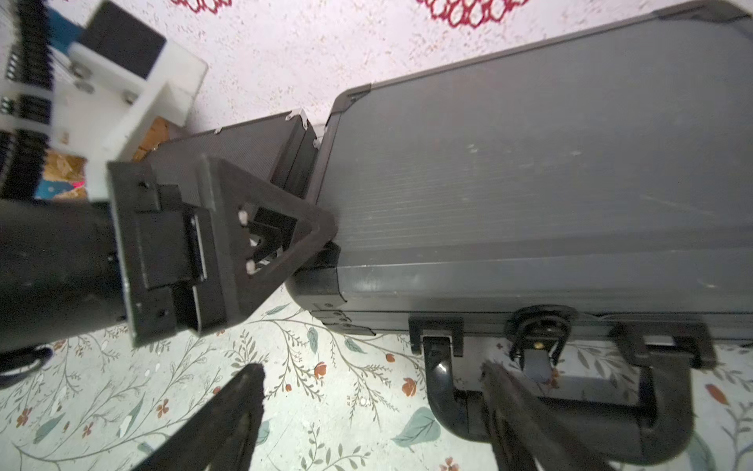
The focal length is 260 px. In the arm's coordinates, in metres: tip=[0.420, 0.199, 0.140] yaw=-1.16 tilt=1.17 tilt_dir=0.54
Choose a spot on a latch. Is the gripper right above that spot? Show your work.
Latch: pixel (539, 324)
Going straight down, the gripper lands at: (426, 422)
Error right in the image ≈ 0.076 m
Error up in the image ≈ 0.034 m
Image right, in the arm's axes = (cos(yaw), sin(yaw)) = (cos(-1.16), sin(-1.16)) = (0.399, -0.917)
Image up, in the arm's axes = (-sin(yaw), cos(yaw)) = (0.917, 0.399)
Move = error right × image right + error up × image up = 0.076 × (0.399, -0.917) + 0.034 × (0.917, 0.399) = (0.062, -0.056) m
Target = tip + move = (0.420, 0.199) + (0.062, -0.056) = (0.482, 0.143) m
Distance to move = √(0.062² + (-0.056)²) = 0.084 m
Lined up (within 0.02 m)? 0.084 ≥ 0.02, so no
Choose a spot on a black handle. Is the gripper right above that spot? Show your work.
Black handle: pixel (641, 434)
Going straight down, the gripper lands at: (426, 422)
Error right in the image ≈ 0.117 m
Error up in the image ≈ -0.009 m
Image right, in the arm's axes = (cos(yaw), sin(yaw)) = (cos(-1.16), sin(-1.16)) = (0.399, -0.917)
Image up, in the arm's axes = (-sin(yaw), cos(yaw)) = (0.917, 0.399)
Move = error right × image right + error up × image up = 0.117 × (0.399, -0.917) + (-0.009) × (0.917, 0.399) = (0.038, -0.111) m
Target = tip + move = (0.420, 0.199) + (0.038, -0.111) = (0.458, 0.088) m
Distance to move = √(0.038² + (-0.111)²) = 0.117 m
Lined up (within 0.02 m)? 0.117 ≥ 0.02, so no
